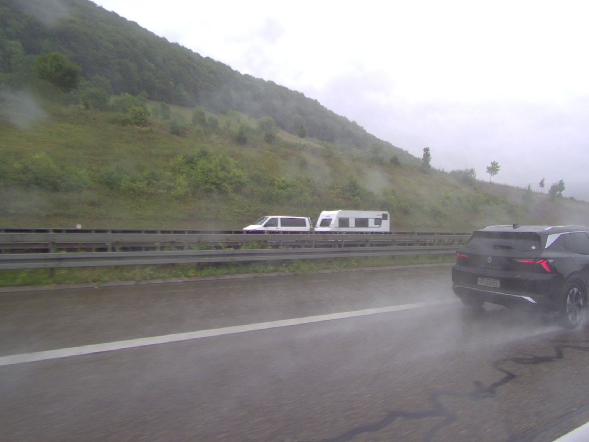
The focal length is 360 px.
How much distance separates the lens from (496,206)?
6271 centimetres

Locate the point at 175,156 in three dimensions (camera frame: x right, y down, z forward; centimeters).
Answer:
(-1312, -681, 4054)

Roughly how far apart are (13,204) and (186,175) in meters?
15.3

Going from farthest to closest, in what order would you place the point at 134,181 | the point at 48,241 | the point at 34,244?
the point at 134,181 → the point at 34,244 → the point at 48,241

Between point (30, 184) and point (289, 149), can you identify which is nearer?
point (30, 184)

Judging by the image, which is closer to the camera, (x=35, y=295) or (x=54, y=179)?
(x=35, y=295)

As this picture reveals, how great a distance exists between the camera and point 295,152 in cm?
5561

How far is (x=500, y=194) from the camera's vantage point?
67.2 m

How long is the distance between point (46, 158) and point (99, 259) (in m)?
28.7

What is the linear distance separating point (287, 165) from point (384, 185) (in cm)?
1424

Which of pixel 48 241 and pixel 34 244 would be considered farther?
pixel 34 244

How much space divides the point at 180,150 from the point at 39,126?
15.2 metres

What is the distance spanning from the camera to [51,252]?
8.11m

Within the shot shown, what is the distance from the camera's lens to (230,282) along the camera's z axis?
10.3 metres

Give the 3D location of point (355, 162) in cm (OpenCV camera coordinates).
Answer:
(1114, -1022, 6550)

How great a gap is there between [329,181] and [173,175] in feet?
68.6

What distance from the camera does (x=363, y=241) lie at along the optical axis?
48.2 feet

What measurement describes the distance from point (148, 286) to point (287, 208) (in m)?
29.8

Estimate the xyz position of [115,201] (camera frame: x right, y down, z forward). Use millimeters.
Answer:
(-14938, -1539, 30752)

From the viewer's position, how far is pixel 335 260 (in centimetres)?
1197

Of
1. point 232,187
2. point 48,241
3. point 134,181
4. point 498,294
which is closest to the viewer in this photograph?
point 498,294

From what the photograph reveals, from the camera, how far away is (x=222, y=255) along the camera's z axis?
10.0m

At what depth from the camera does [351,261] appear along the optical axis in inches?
484
